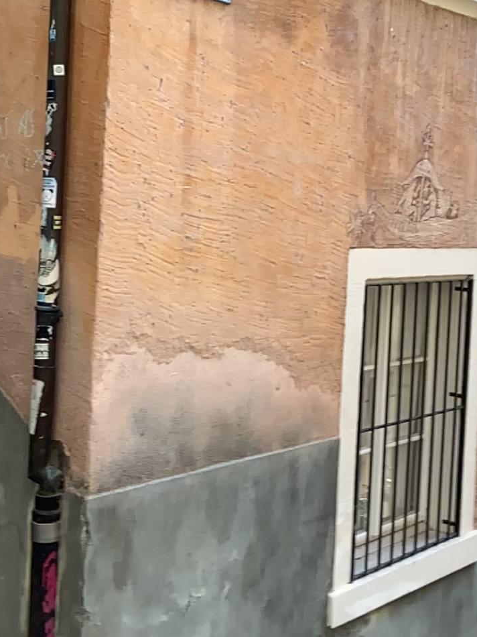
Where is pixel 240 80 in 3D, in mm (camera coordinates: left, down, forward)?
(-9, -940, 4189)

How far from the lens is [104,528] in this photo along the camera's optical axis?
3.92m

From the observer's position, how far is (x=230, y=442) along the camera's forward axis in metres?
4.43

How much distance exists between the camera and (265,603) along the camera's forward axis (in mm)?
4717

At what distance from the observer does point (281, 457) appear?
185 inches

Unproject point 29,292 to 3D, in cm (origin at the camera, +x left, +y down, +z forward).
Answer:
(76, -10, 395)

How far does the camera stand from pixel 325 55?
4.59 m

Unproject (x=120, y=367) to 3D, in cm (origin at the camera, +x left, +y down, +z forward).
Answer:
(42, 17, 388)

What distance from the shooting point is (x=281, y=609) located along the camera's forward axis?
189 inches

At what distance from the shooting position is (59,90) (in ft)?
12.5

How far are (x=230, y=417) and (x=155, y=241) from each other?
34.2 inches

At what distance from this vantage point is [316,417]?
487 centimetres

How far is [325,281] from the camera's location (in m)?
4.80
